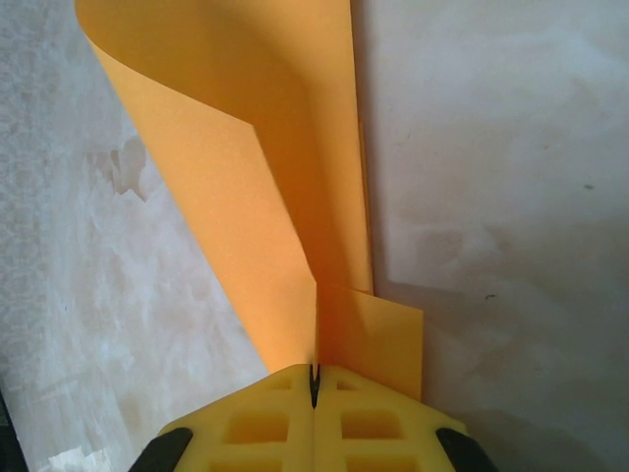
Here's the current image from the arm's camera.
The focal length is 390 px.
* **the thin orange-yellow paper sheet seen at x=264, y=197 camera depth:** 9 centimetres.
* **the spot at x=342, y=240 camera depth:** 9 centimetres.
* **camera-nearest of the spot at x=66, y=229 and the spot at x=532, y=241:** The spot at x=532, y=241.
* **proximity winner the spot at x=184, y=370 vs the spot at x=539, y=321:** The spot at x=539, y=321.
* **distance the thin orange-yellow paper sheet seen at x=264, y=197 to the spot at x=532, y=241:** 6 centimetres.
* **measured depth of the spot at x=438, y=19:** 8 centimetres.
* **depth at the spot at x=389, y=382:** 8 centimetres.
